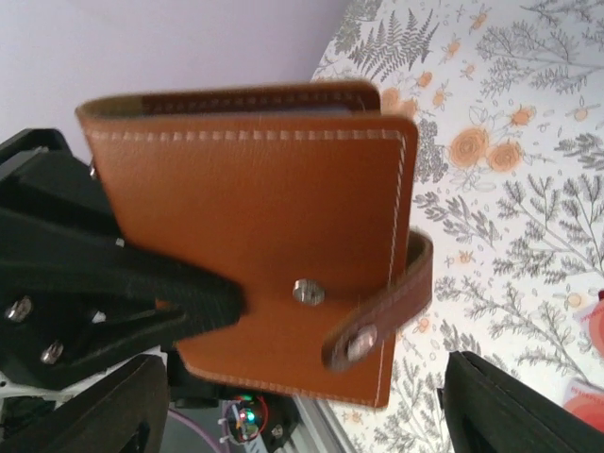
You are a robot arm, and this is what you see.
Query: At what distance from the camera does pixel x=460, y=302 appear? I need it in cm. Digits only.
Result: 36.6
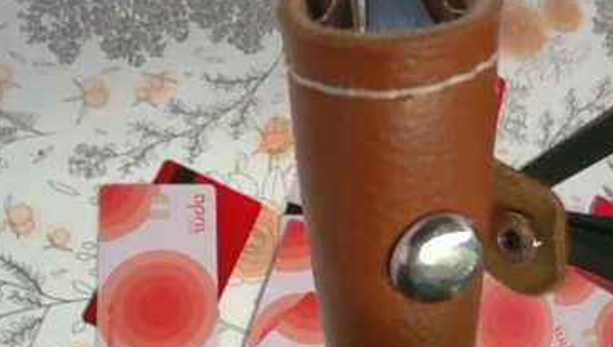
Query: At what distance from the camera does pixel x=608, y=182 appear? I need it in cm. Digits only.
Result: 43.4
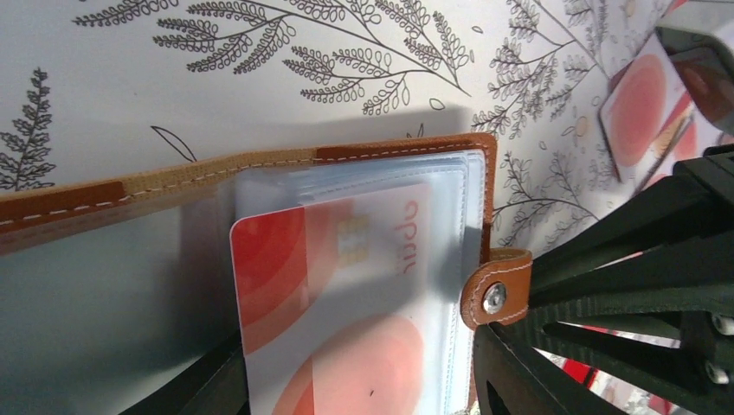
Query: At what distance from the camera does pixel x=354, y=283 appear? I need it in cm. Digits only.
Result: 9.1
